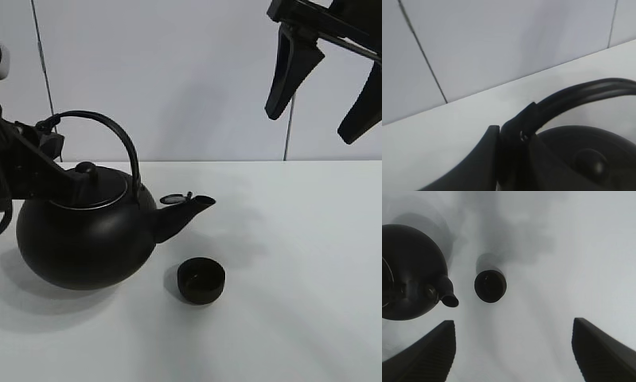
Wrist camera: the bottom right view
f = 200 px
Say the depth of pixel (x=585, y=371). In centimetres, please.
Maybe 7.5 cm.
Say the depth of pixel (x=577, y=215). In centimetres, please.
The depth is 26.8 cm.
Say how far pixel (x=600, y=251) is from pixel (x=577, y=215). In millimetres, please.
Approximately 57 mm.
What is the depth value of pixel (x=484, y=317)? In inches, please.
About 13.5 in from the camera.
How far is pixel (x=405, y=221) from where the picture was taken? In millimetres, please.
Maybe 360 mm.
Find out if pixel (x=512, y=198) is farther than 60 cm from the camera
No
